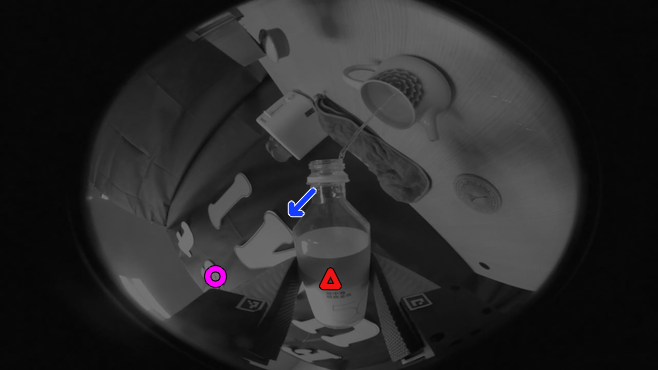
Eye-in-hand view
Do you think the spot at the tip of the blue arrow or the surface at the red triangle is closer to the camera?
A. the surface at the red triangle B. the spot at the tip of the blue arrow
A
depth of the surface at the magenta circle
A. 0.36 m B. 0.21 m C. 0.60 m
C
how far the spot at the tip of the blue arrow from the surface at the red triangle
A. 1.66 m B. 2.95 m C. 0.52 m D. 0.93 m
C
